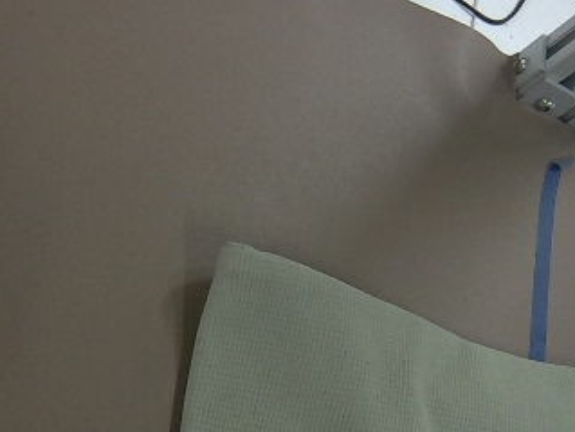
<question>How far into the scene is the spot at pixel (80, 337), counting from the camera?</question>
<answer>311 mm.</answer>
<question>The spot at pixel (500, 333) — depth?</question>
<answer>407 mm.</answer>
<question>which one is more distant the spot at pixel (260, 51) or the spot at pixel (150, 427)</question>
<answer>The spot at pixel (260, 51).</answer>
<question>What is the depth value of the spot at pixel (219, 157)?</question>
<answer>371 mm.</answer>
